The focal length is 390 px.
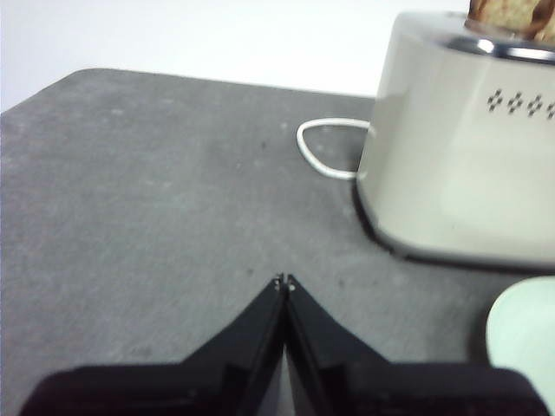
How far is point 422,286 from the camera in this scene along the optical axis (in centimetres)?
32.5

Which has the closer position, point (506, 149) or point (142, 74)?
point (506, 149)

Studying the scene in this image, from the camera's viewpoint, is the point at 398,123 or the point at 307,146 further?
the point at 307,146

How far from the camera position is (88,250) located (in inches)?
12.64

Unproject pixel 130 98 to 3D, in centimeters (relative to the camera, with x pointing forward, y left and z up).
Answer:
(62.3, 24.2, 17.4)

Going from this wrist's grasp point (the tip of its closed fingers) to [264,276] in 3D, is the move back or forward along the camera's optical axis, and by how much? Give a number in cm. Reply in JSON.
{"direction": "forward", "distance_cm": 19.3}

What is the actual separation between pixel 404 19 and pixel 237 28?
1.490 ft

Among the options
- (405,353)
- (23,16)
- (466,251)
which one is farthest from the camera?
(23,16)

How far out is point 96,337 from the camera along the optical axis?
0.255 metres

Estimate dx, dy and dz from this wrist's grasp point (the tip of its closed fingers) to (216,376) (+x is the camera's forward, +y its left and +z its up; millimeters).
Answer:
(-68, 10, 6)

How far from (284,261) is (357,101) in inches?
18.90

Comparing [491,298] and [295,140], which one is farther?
[295,140]

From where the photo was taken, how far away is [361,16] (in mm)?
701

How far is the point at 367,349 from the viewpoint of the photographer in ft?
0.272

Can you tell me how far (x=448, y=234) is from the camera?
0.324m

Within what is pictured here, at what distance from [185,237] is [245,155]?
0.590 feet

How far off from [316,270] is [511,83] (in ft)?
0.633

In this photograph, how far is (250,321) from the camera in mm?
97

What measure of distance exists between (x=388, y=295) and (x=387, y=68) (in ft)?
0.646

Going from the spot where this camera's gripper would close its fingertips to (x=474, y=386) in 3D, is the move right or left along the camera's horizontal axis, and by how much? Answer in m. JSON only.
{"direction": "right", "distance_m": 0.025}

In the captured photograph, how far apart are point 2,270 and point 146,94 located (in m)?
0.423

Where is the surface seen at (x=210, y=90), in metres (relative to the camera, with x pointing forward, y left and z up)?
(0.697, 0.130, 0.209)

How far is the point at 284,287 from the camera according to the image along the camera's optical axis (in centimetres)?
12.0

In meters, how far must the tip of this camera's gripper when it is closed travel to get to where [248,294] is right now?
0.181

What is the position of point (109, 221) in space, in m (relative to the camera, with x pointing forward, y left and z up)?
(0.356, 0.157, -0.012)

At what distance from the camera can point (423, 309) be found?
0.304m

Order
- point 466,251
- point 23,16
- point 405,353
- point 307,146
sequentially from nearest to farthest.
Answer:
point 405,353
point 466,251
point 307,146
point 23,16
